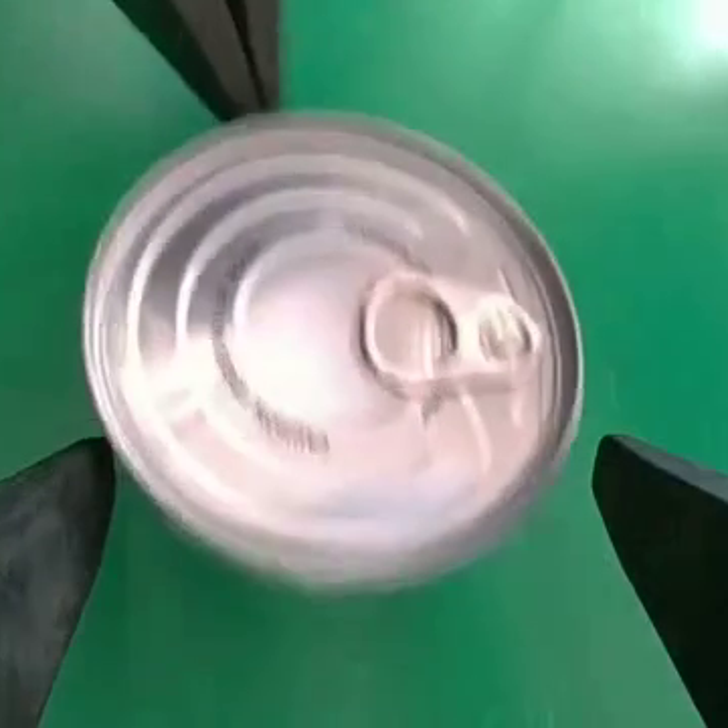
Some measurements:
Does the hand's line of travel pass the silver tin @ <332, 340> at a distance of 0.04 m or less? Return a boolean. True
